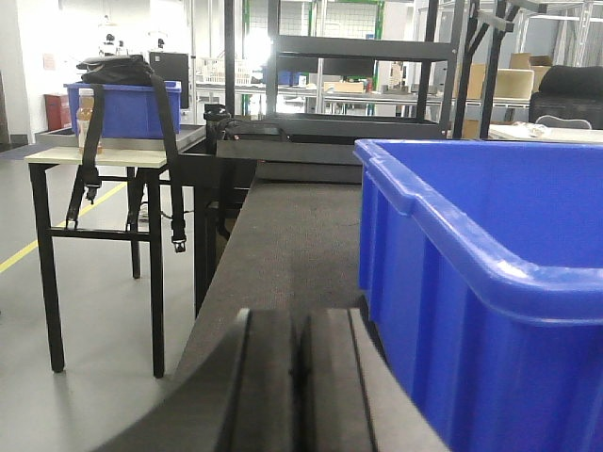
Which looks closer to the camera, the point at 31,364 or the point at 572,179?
the point at 572,179

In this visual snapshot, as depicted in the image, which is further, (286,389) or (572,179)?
(572,179)

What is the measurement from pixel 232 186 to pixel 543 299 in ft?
4.369

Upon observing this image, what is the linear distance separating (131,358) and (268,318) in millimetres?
1817

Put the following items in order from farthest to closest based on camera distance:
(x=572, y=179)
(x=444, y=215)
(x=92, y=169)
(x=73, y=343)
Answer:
(x=73, y=343), (x=92, y=169), (x=572, y=179), (x=444, y=215)

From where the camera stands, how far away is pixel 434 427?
25.9cm

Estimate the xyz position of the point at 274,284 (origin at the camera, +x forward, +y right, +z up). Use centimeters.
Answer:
(54.1, -1.7, -9.2)

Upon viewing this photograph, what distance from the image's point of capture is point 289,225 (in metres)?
0.750

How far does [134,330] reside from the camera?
1908 millimetres

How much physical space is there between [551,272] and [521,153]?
13.91 inches

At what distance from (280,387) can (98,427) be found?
62.18 inches

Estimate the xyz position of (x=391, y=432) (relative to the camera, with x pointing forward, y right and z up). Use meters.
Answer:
(0.069, 0.015, -0.033)

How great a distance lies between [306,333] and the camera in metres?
0.095

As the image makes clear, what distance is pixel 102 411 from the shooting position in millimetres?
1469

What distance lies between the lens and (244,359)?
0.288 ft

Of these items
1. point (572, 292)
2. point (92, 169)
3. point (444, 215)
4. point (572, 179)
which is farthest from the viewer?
point (92, 169)

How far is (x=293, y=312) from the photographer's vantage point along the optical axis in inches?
18.92

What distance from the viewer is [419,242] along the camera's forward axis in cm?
28.6

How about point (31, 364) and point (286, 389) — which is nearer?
point (286, 389)

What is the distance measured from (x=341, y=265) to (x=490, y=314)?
395 millimetres

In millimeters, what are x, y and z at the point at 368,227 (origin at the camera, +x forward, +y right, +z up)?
(466, 79, -21)

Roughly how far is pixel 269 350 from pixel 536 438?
17.1 cm

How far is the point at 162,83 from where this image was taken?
4.462 feet
